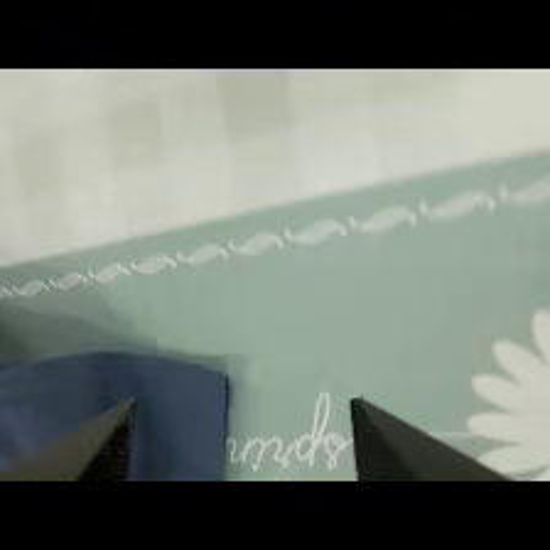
**Question:** From where this photo was taken, how far away is the spot at x=214, y=133 in cm? Return JSON.
**Answer:** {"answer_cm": 33.1}

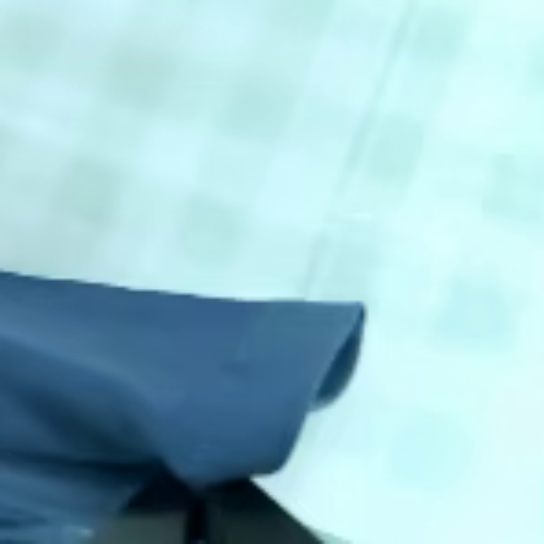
**Question:** From where this photo was taken, how far away is the spot at x=303, y=1 in cm? Return JSON.
**Answer:** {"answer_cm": 53.0}

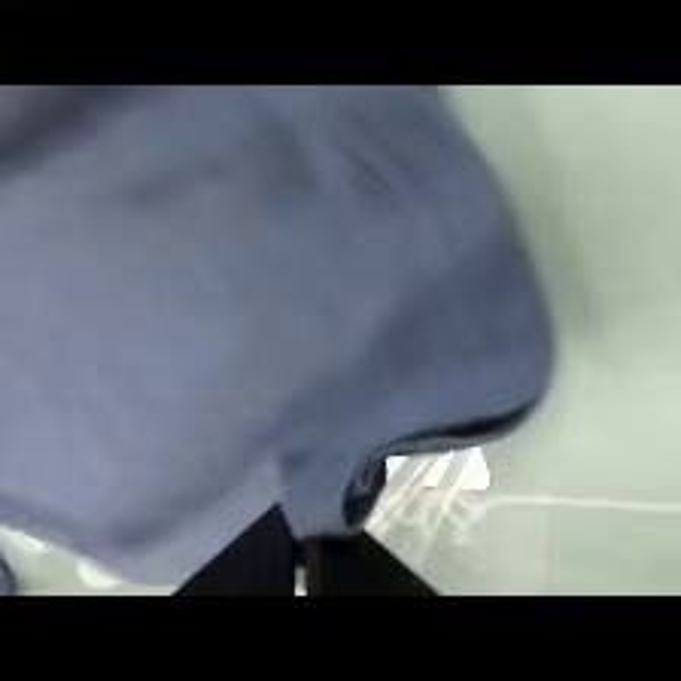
**Question:** From where this photo was taken, how far away is the spot at x=542, y=399 in cm? Return JSON.
**Answer:** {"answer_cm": 17.7}

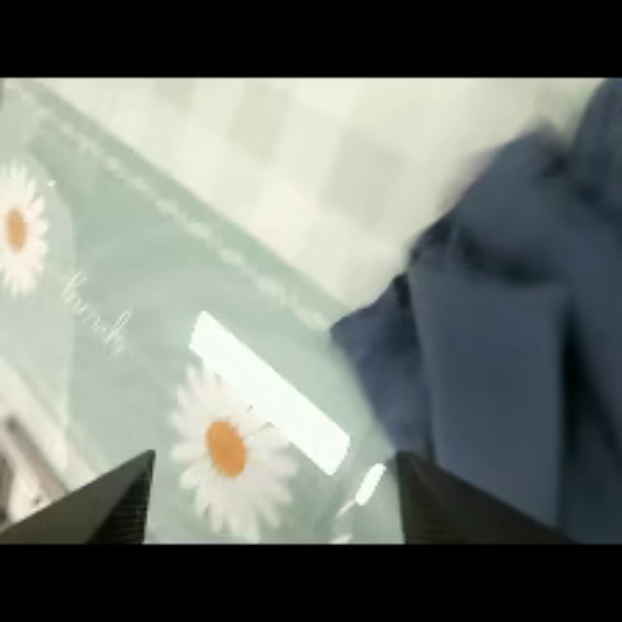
**Question:** From where this photo was taken, how far away is the spot at x=337, y=412 in cm? Return JSON.
**Answer:** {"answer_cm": 32.4}

